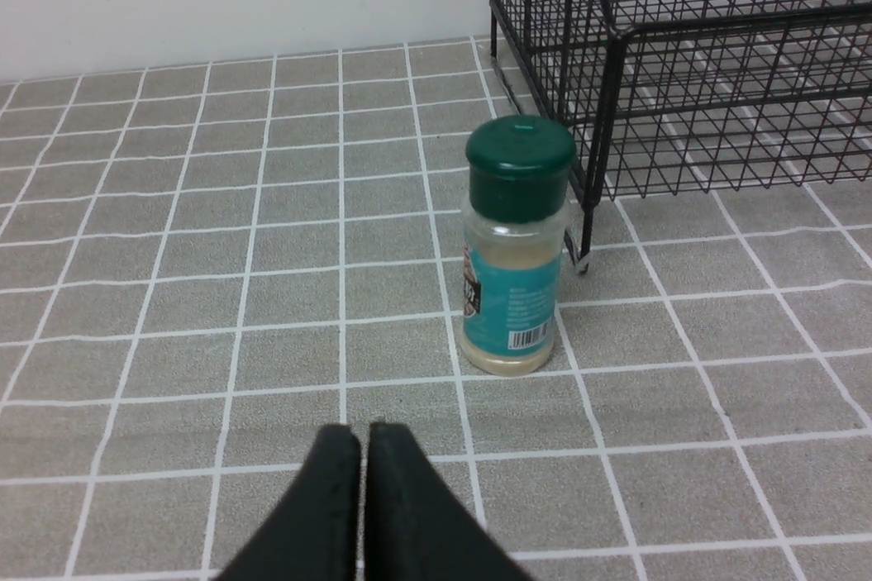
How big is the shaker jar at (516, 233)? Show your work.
Actual size ≈ 10.6 cm
Edges: (512, 376), (521, 114)
Apparent size = √((521 - 512)² + (376 - 114)²) = 262 px
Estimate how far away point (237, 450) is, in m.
0.292
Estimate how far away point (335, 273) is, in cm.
36.9
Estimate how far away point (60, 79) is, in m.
0.564
